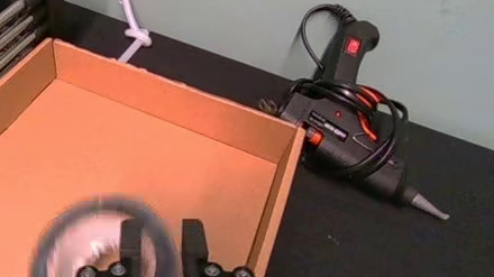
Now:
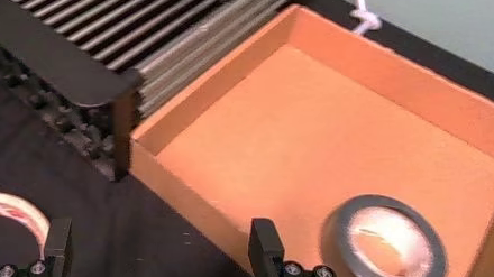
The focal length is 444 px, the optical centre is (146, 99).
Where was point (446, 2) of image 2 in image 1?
[205, 9]
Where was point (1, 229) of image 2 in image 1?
out of view
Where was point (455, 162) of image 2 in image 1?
[226, 171]
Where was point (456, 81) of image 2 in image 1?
[228, 84]
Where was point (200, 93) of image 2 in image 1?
out of view
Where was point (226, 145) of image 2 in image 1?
out of view
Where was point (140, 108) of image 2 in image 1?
out of view
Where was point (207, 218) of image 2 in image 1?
out of view
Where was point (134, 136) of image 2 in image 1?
out of view
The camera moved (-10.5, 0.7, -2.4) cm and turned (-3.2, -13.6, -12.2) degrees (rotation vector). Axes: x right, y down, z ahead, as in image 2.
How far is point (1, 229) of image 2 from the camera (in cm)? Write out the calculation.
In image 1: out of view, so can't triangulate
Estimated depth ≈ 27.1 cm
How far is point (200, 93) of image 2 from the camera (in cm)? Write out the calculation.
In image 1: out of view, so can't triangulate
Estimated depth ≈ 31.0 cm
